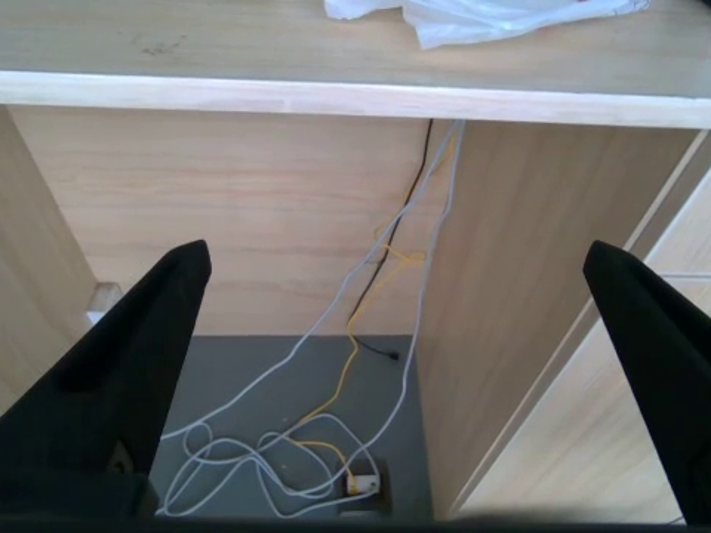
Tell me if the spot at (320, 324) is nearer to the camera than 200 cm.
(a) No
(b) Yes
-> b
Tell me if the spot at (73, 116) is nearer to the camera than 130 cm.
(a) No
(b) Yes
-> b
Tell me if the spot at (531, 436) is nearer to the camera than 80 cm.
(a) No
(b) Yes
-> b
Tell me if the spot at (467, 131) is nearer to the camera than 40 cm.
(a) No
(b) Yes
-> a
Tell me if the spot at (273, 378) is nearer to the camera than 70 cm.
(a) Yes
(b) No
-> b
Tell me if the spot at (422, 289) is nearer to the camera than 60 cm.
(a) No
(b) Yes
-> a
